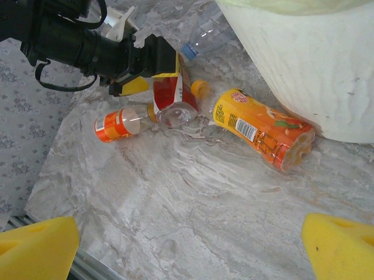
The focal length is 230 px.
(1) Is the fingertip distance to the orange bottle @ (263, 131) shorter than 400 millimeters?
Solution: yep
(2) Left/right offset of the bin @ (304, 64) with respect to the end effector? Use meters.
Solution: right by 0.08
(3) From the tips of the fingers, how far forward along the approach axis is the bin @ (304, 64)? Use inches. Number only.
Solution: 4
